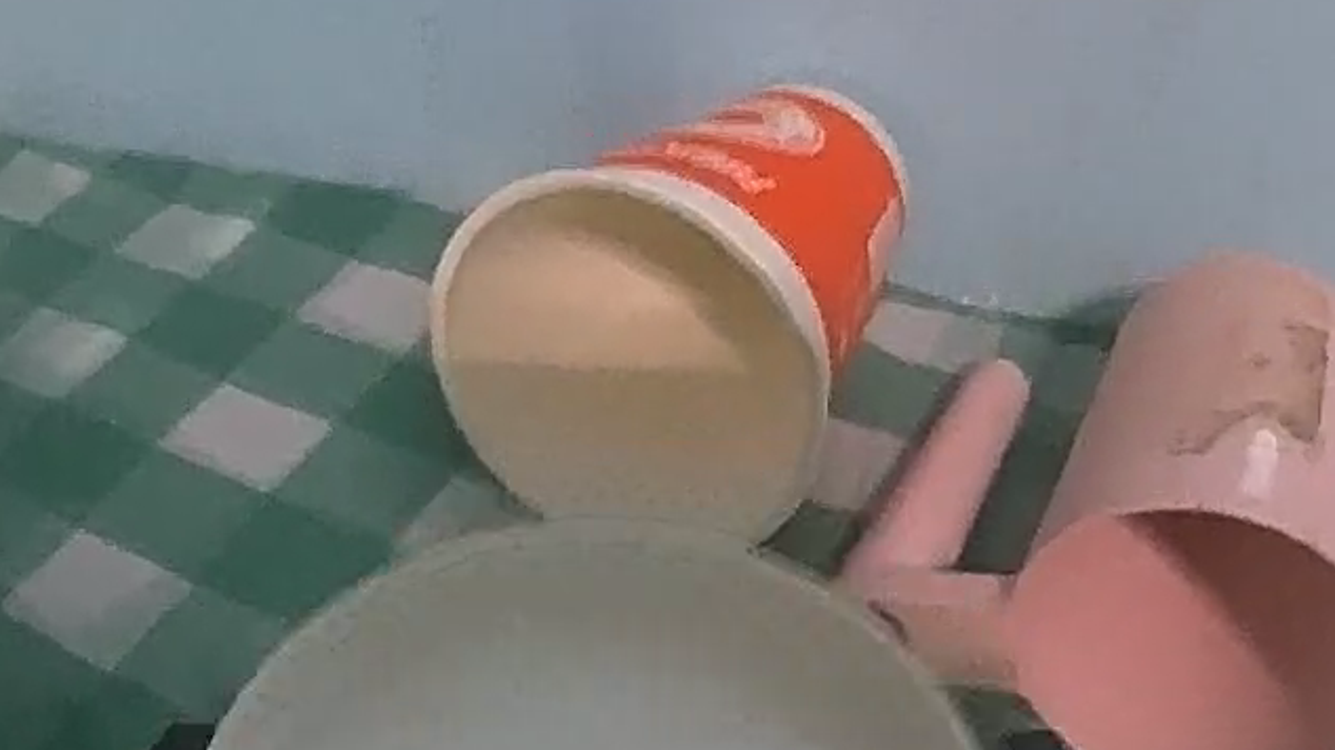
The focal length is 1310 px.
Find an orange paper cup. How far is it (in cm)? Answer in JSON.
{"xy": [643, 327], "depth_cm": 29.7}
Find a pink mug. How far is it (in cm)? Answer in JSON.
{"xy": [1192, 622], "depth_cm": 26.1}
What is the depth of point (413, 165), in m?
0.381
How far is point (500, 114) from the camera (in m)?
0.361
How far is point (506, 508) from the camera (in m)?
0.291
